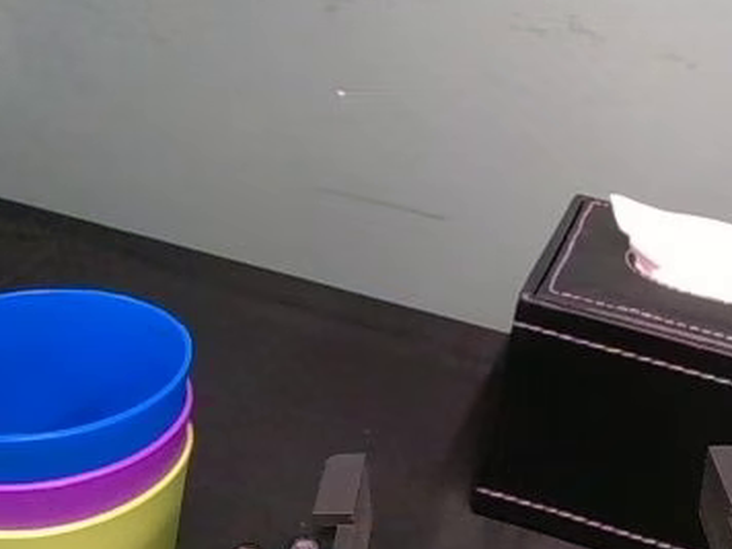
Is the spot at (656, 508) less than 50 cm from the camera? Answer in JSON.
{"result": true}
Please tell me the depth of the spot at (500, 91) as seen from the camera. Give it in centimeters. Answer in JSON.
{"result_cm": 64.9}
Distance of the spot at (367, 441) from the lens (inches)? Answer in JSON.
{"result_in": 13.5}
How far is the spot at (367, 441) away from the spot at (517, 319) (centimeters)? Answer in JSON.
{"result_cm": 10.4}
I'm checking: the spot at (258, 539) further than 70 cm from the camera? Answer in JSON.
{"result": false}
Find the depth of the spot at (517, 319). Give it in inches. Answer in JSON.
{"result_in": 10.7}
